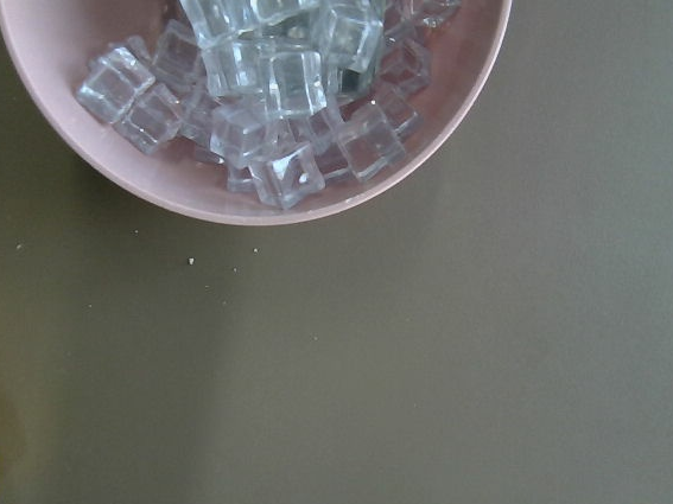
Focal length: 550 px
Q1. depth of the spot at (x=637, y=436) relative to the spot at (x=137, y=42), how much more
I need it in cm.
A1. 6.7 centimetres

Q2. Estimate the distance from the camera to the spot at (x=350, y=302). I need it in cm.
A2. 31.9 centimetres

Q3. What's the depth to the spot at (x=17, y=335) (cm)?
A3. 31.8 centimetres

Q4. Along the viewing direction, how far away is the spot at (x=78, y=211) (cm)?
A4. 31.2 centimetres

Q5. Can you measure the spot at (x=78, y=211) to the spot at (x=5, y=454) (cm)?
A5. 15.4 centimetres

